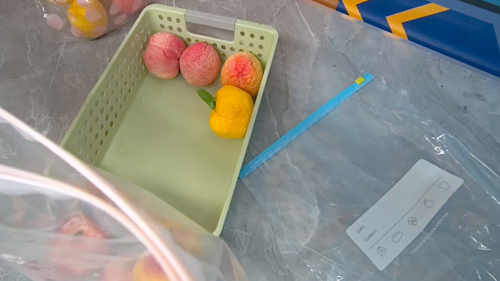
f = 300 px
- If a scanner swept across the photo starting from its left edge, which would it reach first, the blue strip located at column 355, row 88 or the pink peach located at column 200, row 58?
- The pink peach.
- After turning the printed photo 360 degrees, which side of the blue strip located at column 355, row 88 is the pink peach located at column 200, row 58 on, right or left?
- Left.
- To lose sight of the pale green basket located at column 139, row 131 as quickly as possible by panning, which way should the camera go, right or left?
- Right.
- If the pale green basket located at column 139, row 131 were pushed a little toward the right edge of the frame, would it get farther from the centre?
- No.
